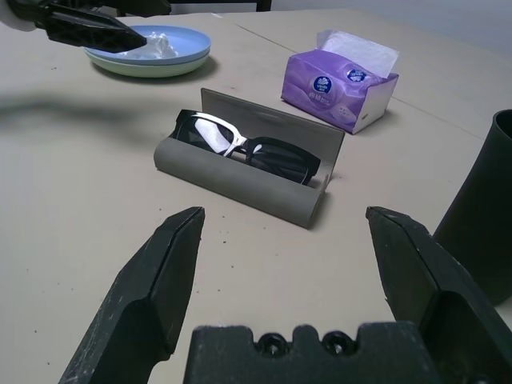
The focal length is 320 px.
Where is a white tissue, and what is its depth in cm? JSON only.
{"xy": [376, 58], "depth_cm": 37.5}
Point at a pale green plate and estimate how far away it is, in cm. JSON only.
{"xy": [126, 70], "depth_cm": 42.1}
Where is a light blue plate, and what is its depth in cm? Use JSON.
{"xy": [190, 43], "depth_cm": 53.5}
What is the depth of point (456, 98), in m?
0.534
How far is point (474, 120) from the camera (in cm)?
47.1
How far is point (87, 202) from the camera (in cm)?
24.4
